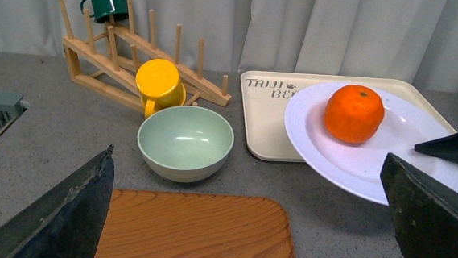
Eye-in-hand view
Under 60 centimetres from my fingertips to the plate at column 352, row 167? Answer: yes
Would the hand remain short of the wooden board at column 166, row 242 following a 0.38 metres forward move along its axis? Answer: no
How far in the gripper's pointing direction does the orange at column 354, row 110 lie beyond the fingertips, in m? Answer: 0.295 metres
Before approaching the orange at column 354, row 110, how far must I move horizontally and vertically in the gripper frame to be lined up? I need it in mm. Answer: 180 millimetres to the right, then 159 millimetres down
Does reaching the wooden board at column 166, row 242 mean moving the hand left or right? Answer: left
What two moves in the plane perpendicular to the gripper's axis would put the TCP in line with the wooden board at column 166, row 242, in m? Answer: 0.067 metres to the left, then 0.256 metres down
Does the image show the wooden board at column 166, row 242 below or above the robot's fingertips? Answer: below
